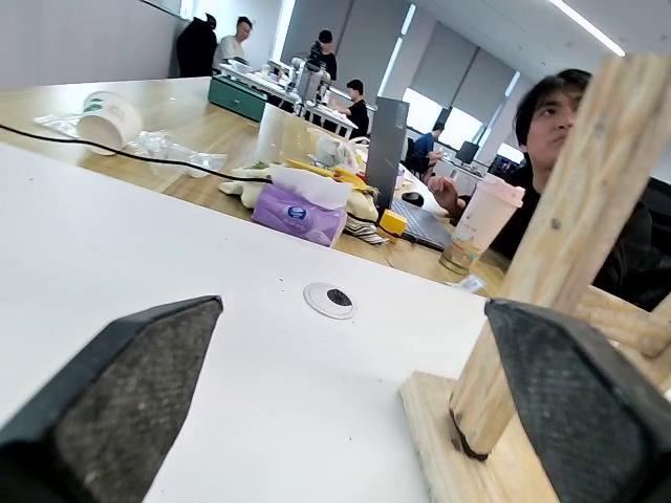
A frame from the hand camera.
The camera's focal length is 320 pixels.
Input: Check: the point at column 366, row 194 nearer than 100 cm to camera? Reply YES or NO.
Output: YES.
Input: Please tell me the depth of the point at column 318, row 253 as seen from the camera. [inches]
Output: 15.6 in.
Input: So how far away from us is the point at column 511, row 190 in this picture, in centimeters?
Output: 55.5 cm.
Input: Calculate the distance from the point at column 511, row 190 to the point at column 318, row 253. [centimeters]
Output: 38.0 cm.
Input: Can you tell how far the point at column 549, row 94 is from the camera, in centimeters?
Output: 78.6 cm.
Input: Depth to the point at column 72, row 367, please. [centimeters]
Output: 5.3 cm.
